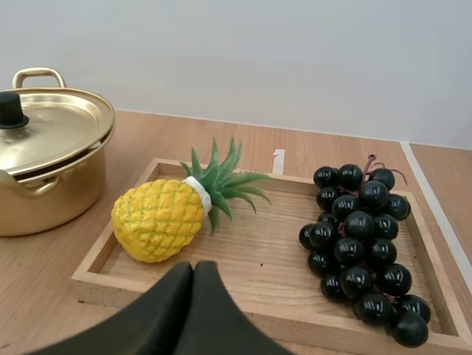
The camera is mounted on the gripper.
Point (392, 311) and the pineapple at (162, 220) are 155 millimetres apart.
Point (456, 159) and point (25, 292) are 482 millimetres apart.
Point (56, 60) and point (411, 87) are 469 millimetres apart.
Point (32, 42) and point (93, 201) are 289 millimetres apart.
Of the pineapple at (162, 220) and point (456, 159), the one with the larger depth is point (456, 159).
